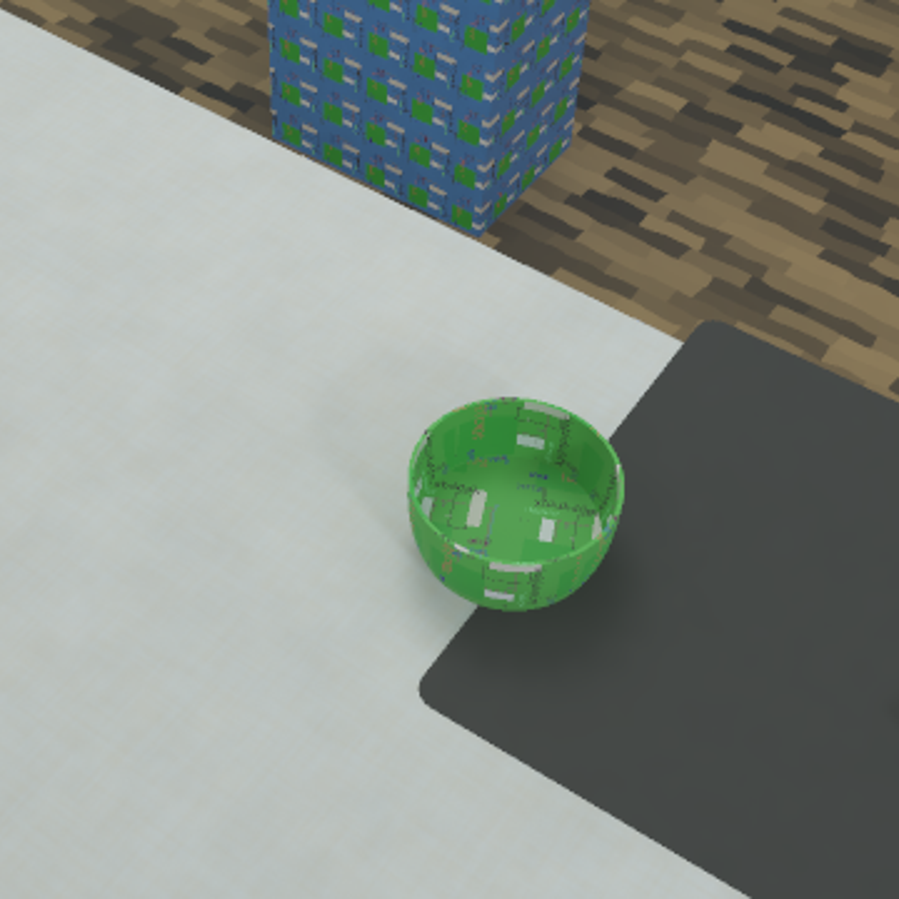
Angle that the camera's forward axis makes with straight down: 40°
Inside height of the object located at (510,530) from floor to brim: 0.041 metres
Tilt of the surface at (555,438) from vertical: 5°
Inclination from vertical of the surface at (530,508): 90°
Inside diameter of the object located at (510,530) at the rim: 0.106 metres
